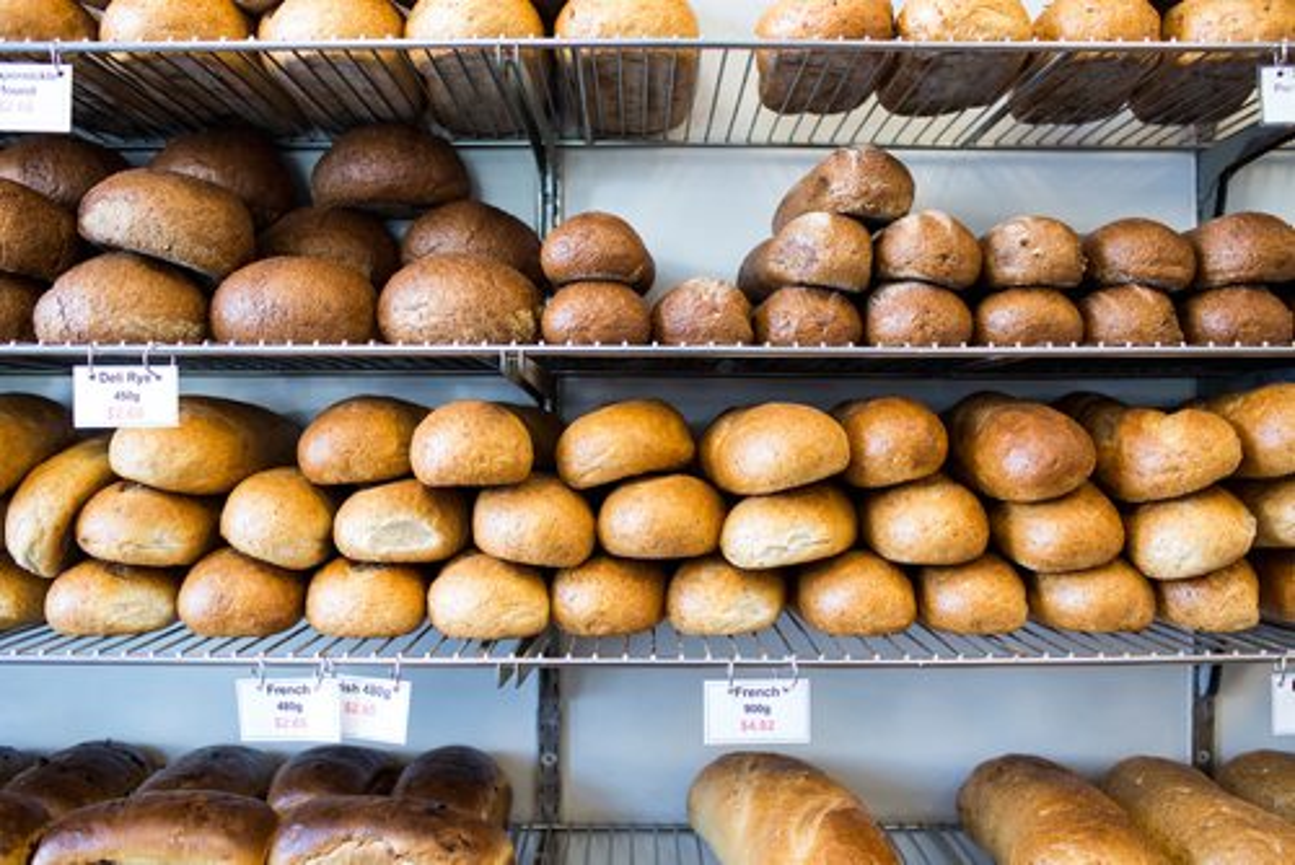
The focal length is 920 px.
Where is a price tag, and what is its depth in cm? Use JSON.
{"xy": [125, 397], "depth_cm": 75.3}
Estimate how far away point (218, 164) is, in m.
0.913
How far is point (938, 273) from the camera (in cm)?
78.8
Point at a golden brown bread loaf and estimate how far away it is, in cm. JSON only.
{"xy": [205, 446], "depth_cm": 79.9}
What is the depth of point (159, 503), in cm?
79.1
